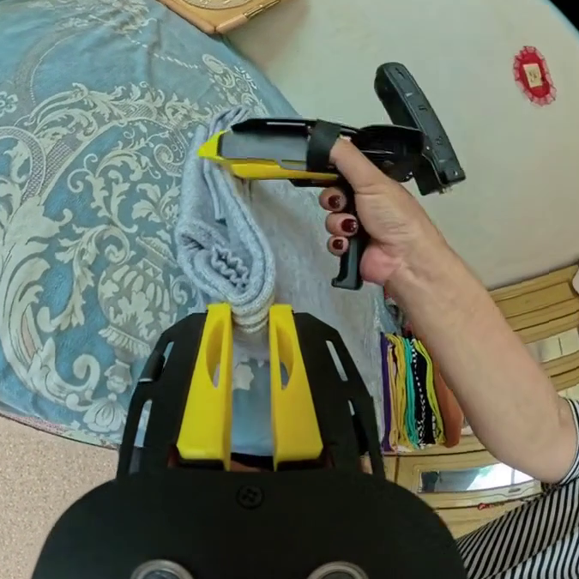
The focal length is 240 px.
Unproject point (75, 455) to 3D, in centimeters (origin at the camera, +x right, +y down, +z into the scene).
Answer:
(-61.5, 48.4, 40.7)

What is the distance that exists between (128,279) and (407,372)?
913mm

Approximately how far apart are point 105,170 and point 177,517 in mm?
278

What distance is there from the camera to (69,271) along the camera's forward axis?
133 mm

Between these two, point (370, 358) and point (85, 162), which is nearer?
point (85, 162)

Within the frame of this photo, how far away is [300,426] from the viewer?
66mm

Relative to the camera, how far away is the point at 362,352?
65.5 centimetres

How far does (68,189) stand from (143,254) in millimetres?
97

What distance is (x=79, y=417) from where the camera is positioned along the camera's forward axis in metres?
0.12

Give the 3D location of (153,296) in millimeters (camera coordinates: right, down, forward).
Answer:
(-123, 4, 196)

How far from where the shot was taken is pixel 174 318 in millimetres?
209

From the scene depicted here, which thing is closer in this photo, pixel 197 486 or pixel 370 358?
pixel 197 486

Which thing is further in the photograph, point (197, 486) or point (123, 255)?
point (123, 255)

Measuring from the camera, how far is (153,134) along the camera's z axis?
24.3 cm

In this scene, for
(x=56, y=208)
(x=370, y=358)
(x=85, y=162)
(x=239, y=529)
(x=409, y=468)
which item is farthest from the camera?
(x=409, y=468)

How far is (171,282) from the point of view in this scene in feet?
0.71

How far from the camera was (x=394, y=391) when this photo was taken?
0.78 meters

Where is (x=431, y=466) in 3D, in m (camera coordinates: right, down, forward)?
(1.142, 1.265, 1.346)

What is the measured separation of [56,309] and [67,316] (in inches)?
0.41

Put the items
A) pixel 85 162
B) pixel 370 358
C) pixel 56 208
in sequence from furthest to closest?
pixel 370 358
pixel 85 162
pixel 56 208

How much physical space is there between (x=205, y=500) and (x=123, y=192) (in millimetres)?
261

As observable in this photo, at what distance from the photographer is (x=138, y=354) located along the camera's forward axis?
165 mm

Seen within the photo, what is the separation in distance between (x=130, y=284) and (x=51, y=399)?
4.56 inches
